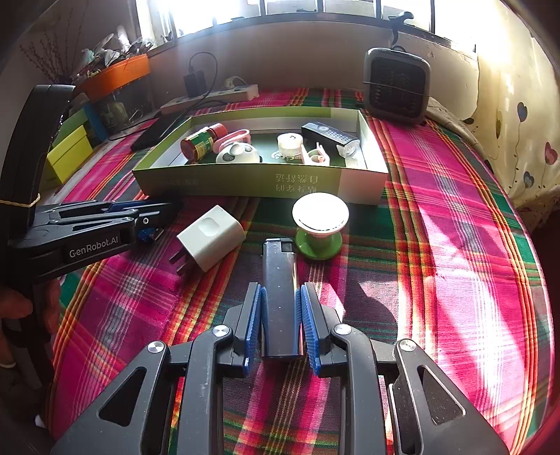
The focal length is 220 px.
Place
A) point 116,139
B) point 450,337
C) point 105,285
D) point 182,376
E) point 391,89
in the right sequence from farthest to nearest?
point 116,139 > point 391,89 > point 105,285 > point 450,337 > point 182,376

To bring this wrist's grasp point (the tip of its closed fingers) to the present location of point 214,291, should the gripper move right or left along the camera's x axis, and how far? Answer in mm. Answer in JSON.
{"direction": "left", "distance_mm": 43}

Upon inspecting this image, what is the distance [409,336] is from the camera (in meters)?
0.100

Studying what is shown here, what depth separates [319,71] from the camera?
406 mm

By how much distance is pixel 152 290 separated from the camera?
5.31 inches

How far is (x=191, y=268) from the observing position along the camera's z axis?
145mm

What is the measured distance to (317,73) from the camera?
0.411m

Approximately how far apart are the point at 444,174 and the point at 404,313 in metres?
0.192

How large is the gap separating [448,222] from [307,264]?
0.457ft

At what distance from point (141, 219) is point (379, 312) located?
16.8 cm

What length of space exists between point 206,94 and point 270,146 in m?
0.315

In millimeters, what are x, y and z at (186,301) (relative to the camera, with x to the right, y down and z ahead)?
(-61, 44, 129)

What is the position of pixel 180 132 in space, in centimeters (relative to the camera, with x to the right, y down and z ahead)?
(-13.4, -14.0, 24.9)

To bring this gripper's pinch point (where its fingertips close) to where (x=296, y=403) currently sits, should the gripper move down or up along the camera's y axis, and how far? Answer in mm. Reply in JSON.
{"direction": "down", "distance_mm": 51}

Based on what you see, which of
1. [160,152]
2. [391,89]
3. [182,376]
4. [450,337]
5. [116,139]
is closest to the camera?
[182,376]

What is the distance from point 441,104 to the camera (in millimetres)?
351

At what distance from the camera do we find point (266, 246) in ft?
0.439

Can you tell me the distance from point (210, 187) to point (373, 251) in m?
0.144

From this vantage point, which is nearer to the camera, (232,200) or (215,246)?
(215,246)

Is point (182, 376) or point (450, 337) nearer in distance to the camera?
point (182, 376)

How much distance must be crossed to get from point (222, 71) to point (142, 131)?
0.859 ft

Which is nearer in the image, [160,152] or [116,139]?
[160,152]

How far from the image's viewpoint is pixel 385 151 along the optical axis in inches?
8.76

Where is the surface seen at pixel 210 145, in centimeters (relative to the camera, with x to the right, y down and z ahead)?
(-7.9, -10.5, 22.9)

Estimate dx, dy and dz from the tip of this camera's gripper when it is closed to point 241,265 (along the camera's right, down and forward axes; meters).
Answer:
(-0.026, -0.016, 0.015)

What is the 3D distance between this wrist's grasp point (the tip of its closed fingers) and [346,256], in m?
0.051

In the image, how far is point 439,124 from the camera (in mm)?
309
